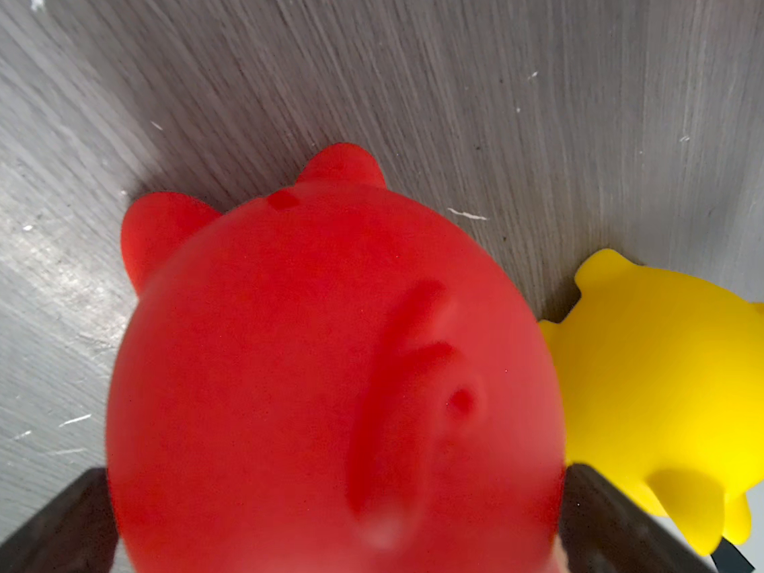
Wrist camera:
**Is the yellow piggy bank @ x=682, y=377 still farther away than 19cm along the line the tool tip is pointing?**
no

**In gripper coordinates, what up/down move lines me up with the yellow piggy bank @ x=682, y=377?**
4.8cm down

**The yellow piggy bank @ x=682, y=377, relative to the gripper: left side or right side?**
Right!

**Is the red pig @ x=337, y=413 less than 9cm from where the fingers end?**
yes

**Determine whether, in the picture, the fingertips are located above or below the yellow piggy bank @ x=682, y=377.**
Below

